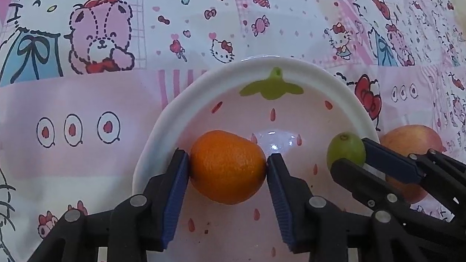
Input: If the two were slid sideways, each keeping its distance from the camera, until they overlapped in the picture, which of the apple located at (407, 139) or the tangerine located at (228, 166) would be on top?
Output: the tangerine
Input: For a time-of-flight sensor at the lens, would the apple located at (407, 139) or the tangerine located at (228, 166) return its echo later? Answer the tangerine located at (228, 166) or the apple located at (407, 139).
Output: the apple
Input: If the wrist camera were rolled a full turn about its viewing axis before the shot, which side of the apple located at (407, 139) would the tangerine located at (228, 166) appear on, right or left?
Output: left
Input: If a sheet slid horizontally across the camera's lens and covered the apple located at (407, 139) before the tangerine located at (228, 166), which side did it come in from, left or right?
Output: right
